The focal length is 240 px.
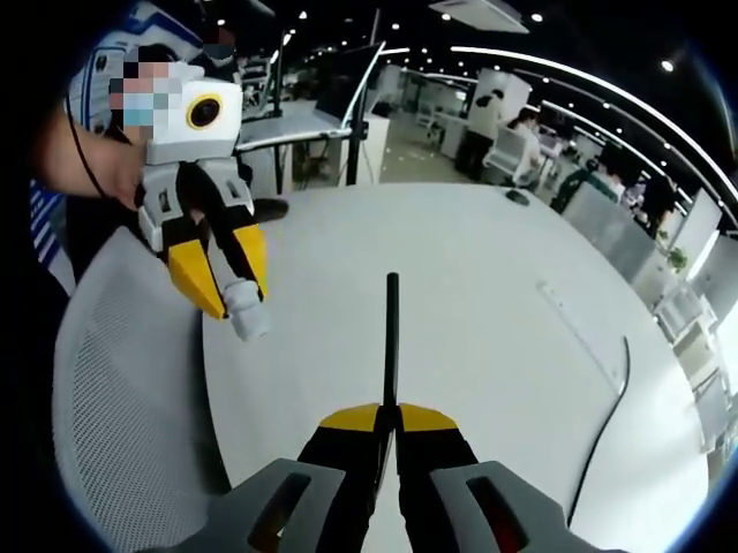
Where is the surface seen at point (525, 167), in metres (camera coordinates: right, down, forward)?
(1.630, -1.332, 2.147)

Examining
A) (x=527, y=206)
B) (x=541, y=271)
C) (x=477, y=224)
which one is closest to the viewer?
(x=541, y=271)

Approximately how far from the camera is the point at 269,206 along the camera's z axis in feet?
1.42

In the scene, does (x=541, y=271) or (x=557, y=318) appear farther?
(x=541, y=271)

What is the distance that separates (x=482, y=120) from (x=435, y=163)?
1036 millimetres

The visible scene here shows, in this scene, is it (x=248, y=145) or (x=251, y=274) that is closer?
(x=251, y=274)

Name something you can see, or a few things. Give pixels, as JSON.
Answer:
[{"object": "light grey cable gland", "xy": [245, 315]}]

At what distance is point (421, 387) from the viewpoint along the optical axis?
262mm

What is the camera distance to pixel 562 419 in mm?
236

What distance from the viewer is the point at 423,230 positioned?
1.607 feet

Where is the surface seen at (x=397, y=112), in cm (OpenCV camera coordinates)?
(37.1, -366.6, 418.7)

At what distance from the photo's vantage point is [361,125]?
1.904 feet

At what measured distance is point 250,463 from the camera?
0.557 feet

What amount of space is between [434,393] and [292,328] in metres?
0.19

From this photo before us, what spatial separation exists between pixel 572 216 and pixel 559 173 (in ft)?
13.97

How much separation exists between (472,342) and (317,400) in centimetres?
21.5

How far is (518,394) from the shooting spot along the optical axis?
264 mm

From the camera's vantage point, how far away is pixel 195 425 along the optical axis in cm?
18.5
